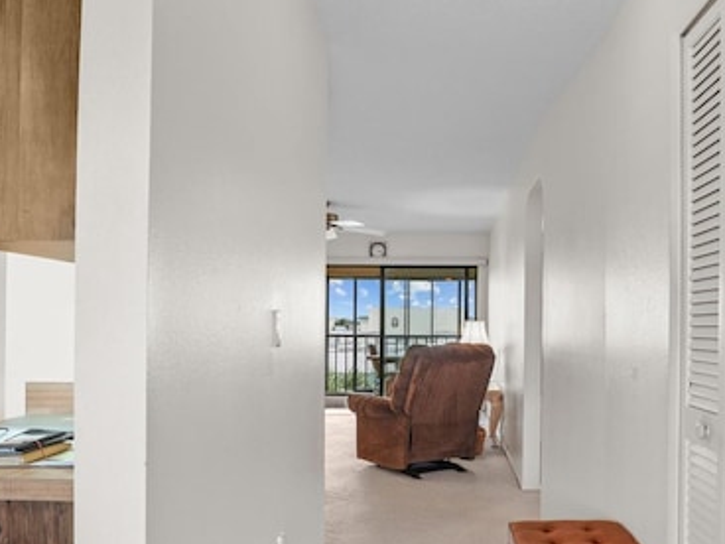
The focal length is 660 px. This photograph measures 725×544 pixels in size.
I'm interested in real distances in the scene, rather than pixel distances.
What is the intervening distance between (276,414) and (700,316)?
1350 mm

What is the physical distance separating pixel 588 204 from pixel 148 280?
2.26 m

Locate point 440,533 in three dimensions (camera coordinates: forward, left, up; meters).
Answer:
(3.87, -0.47, -1.58)

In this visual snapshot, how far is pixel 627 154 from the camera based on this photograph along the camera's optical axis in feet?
7.89

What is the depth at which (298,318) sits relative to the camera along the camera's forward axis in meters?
2.56

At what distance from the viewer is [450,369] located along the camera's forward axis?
17.8ft

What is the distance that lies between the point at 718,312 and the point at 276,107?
1.50m

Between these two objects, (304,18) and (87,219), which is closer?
(87,219)

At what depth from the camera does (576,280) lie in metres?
3.23

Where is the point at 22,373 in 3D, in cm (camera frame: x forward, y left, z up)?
(631, 301, -93)

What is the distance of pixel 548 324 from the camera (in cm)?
399

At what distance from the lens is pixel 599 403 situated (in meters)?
2.69

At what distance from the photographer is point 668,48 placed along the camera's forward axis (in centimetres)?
203

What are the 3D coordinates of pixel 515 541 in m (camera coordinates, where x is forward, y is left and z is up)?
(2.28, -0.55, -0.97)

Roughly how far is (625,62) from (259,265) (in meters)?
1.64

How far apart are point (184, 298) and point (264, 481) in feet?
2.72

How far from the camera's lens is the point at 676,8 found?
78.7 inches

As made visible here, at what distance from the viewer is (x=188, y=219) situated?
1.50 metres

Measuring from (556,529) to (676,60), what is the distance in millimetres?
1655

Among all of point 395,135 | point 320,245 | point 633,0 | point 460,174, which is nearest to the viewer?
point 633,0

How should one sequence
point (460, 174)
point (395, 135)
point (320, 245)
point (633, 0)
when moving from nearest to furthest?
point (633, 0) → point (320, 245) → point (395, 135) → point (460, 174)

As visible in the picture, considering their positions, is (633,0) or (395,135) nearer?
(633,0)

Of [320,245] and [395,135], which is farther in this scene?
[395,135]
